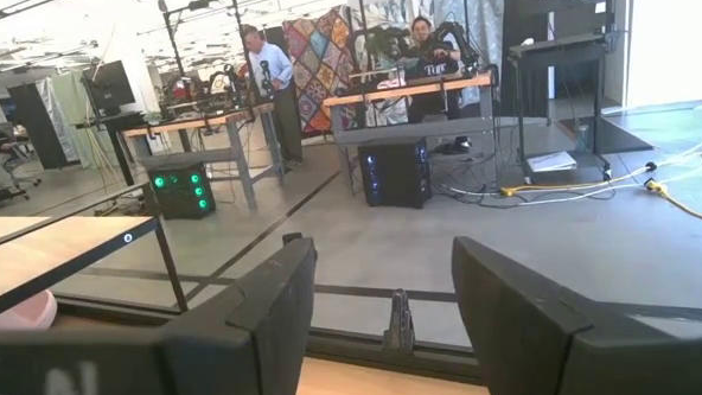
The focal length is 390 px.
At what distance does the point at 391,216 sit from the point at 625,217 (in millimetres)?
1402

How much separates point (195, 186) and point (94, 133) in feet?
3.94

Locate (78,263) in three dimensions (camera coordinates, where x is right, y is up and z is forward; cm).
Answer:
(-22.2, -5.4, 31.0)

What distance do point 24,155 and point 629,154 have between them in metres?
5.61

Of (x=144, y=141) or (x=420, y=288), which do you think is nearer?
(x=420, y=288)

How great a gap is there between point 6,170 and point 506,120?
4.83 metres

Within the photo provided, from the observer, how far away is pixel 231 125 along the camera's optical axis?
3.34 m

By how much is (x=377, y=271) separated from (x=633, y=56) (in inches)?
136.77

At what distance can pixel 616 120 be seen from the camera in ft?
12.76

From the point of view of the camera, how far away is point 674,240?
1898mm

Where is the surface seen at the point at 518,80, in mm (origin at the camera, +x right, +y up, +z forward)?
(1206, 846, 2776)

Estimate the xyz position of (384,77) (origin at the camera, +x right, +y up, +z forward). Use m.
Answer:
(0.263, 0.939, 3.021)

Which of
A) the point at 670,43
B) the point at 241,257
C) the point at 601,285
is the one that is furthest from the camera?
the point at 670,43

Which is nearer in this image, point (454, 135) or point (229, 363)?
point (229, 363)

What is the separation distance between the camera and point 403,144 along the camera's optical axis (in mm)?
2757

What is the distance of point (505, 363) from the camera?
80mm

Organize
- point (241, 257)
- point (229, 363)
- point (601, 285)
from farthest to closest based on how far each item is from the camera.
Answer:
1. point (241, 257)
2. point (601, 285)
3. point (229, 363)

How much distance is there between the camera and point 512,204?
259.8cm

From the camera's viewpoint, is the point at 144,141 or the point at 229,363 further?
the point at 144,141

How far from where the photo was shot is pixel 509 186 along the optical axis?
2.84 metres

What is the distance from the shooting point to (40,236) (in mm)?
368

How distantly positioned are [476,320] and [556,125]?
4.10m

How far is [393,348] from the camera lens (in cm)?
33.7
